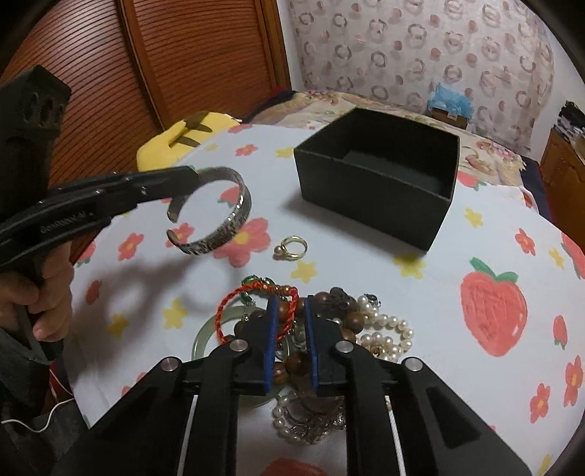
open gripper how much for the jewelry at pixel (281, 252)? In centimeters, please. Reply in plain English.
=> roughly 2.2 cm
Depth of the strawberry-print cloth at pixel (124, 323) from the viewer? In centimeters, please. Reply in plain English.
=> Depth: 16.1 cm.
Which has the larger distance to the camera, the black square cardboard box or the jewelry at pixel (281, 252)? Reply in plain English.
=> It would be the black square cardboard box.
